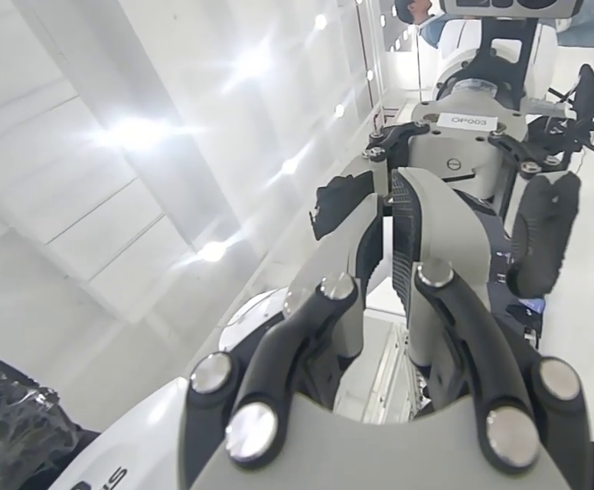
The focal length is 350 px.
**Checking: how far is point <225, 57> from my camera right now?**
Approximately 4.0 m.

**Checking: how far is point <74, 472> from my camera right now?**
Approximately 0.4 m.

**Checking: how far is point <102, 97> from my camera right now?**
Approximately 3.5 m.

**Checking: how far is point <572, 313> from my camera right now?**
Approximately 2.7 m.

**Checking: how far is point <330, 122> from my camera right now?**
Approximately 5.7 m.

